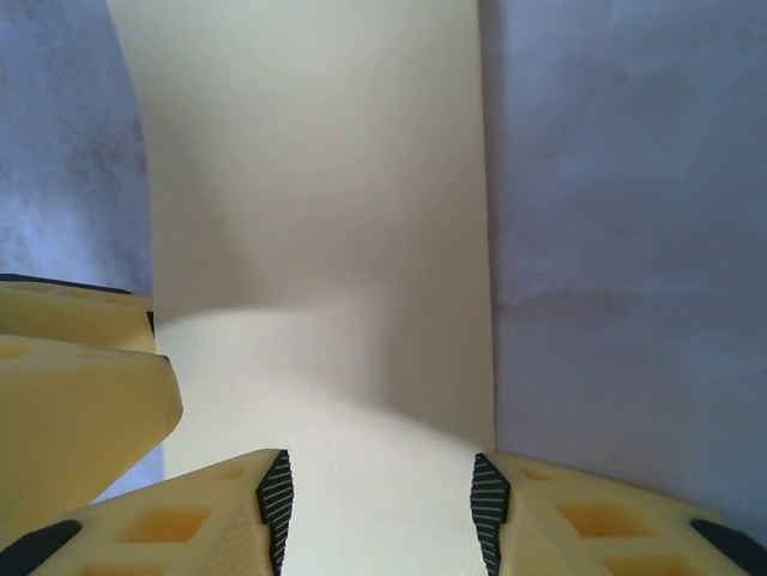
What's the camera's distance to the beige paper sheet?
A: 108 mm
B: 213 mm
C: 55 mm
A
